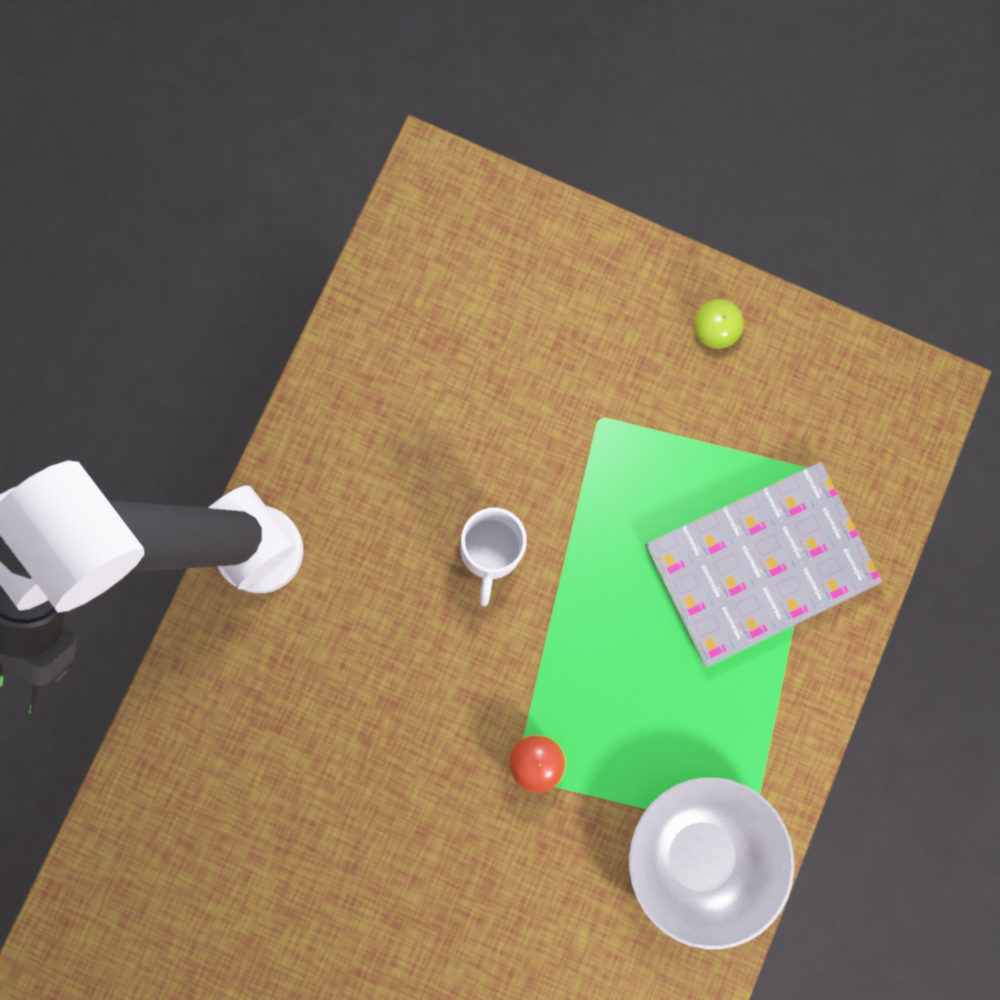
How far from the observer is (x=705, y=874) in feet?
4.89

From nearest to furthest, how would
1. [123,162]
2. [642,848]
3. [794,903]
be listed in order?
1. [642,848]
2. [794,903]
3. [123,162]

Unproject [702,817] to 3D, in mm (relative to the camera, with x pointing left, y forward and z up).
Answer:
(-239, 1499, -375)

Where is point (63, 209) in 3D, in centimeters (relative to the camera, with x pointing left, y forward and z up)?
(87.0, 252.6, 57.9)

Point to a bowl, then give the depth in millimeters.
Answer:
(711, 863), 1492 millimeters

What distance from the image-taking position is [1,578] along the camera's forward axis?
43.78 inches

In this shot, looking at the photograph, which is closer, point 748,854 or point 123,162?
point 748,854

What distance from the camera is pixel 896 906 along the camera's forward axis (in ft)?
7.88

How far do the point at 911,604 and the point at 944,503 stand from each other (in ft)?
0.71

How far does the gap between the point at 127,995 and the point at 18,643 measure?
1.650 ft

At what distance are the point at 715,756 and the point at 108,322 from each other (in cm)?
156.5

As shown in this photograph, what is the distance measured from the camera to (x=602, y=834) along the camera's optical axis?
1.50 metres

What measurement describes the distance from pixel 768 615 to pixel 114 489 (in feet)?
4.66

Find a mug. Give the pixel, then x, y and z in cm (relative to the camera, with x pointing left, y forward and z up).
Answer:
[492, 546], at (0.9, 153.8, -5.6)

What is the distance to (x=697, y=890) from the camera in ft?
4.88

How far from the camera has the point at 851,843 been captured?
2.41m

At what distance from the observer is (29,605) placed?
1140 mm

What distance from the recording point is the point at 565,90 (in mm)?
2619

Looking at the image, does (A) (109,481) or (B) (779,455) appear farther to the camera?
(A) (109,481)
